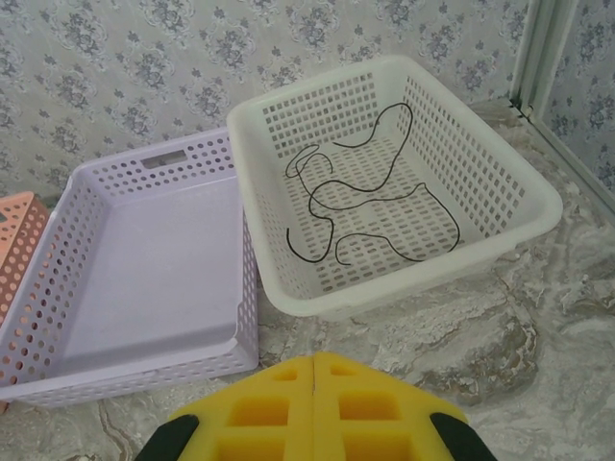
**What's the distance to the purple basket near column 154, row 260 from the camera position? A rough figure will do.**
The camera sees the purple basket near column 154, row 260 at a depth of 0.50 meters.

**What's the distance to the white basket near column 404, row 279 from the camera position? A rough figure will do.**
The camera sees the white basket near column 404, row 279 at a depth of 0.29 meters.

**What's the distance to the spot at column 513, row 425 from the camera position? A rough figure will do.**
The camera sees the spot at column 513, row 425 at a depth of 0.31 meters.

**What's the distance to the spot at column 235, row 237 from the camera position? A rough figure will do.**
The camera sees the spot at column 235, row 237 at a depth of 0.50 meters.

